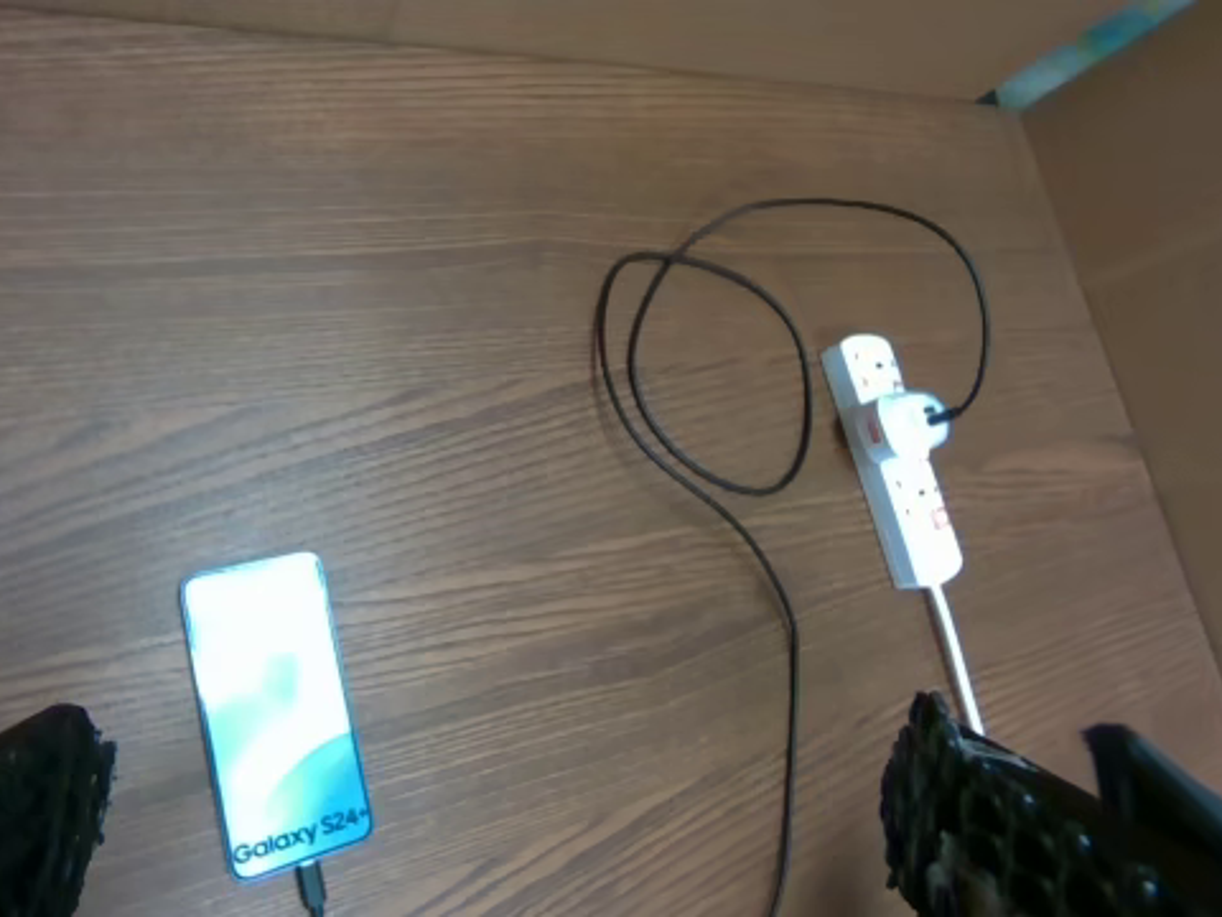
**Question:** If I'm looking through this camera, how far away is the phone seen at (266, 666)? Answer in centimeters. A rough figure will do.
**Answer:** 44 cm

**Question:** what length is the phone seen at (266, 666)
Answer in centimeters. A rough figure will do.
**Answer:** 16 cm

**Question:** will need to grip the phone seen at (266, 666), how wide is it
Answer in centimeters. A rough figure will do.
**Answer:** 7 cm

